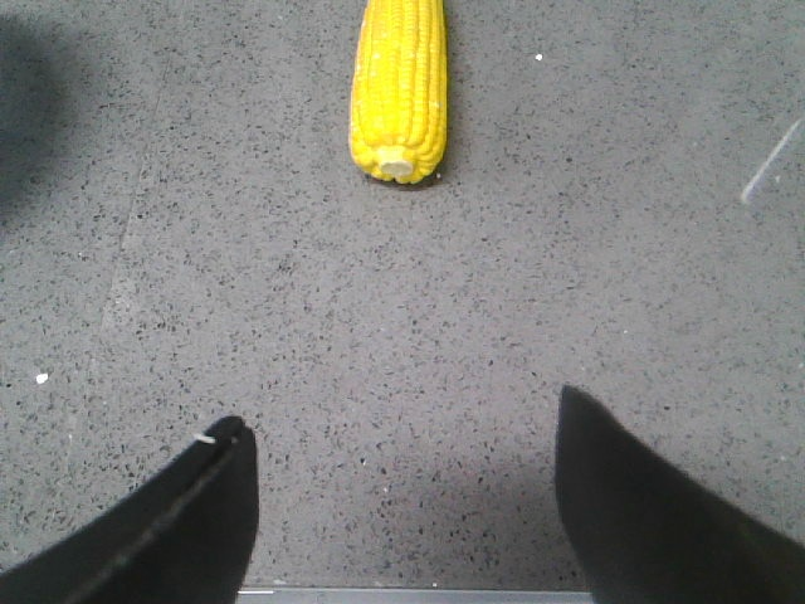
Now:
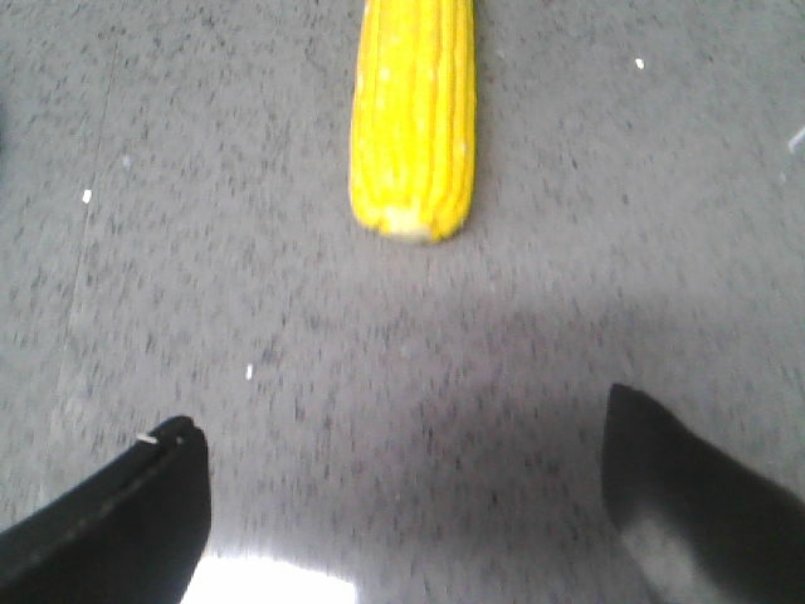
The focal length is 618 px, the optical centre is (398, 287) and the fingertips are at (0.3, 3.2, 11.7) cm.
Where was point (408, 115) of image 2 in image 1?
[394, 81]
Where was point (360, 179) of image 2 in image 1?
[357, 126]
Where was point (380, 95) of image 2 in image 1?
[373, 68]
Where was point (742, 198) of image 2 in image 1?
[663, 157]
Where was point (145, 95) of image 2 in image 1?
[190, 91]
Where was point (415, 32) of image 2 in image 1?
[400, 29]
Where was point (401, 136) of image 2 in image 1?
[389, 95]
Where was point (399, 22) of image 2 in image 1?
[387, 23]
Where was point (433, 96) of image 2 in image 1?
[413, 68]
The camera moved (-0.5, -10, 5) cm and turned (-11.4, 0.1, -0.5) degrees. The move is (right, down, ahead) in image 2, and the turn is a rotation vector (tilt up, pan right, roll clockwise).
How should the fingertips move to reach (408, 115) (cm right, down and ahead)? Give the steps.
Match in image 1: (394, 81)
Lens distortion: small
Without the rotation = (394, 81) rotated by (11.4, -0.1, 0.5) degrees = (395, -67)
Shift in y = -67 - 115 = -182 px
Pixels from centre = -67 - 287 = -354 px
Depth = (focal length * move down - pixels from centre * move ahead) / shift = (618 * (-10) - (-354) * 5) / (-182) = (-6180 - (-1770)) / (-182) = -4410 / (-182) = 24.2 cm
Right of the camera = (x - centre x) * depth / focal length = (408 - 398) * 24.2 / 618 = 0.4 cm
Down from the camera = (y - centre y) * depth / focal length = (115 - 287) * 24.2 / 618 = -6.7 cm
Offset = (right, down, depth) - fingertips = (0.4, -6.7, 24.2) - (0.3, 3.2, 11.7) = (0.1, -9.9, 12.5) cm
Would closing now pinch that exact spot? no
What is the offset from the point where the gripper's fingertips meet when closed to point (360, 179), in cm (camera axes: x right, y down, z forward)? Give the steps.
Match in image 1: (357, 126)
Lens distortion: small
Without the rotation = (357, 126) rotated by (11.4, -0.1, 0.5) degrees = (355, -15)
Shift in y = -15 - 179 = -194 px
Pixels from centre = -15 - 287 = -302 px
Depth = (focal length * move down - pixels from centre * move ahead) / shift = (618 * (-10) - (-302) * 5) / (-194) = (-6180 - (-1510)) / (-194) = -4670 / (-194) = 24.1 cm
Right of the camera = (x - centre x) * depth / focal length = (360 - 398) * 24.1 / 618 = -1.5 cm
Down from the camera = (y - centre y) * depth / focal length = (179 - 287) * 24.1 / 618 = -4.2 cm
Offset = (right, down, depth) - fingertips = (-1.5, -4.2, 24.1) - (0.3, 3.2, 11.7) = (-1.8, -7.4, 12.4) cm
Would closing now pinch that exact spot? no
